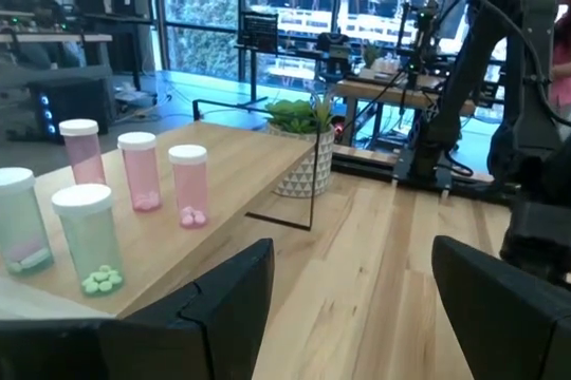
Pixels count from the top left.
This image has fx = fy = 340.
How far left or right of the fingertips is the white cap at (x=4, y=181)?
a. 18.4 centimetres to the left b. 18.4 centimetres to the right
a
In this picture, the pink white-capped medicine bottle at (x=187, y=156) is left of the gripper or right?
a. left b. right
a
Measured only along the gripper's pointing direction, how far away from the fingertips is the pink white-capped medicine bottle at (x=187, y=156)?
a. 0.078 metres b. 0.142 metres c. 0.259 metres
b
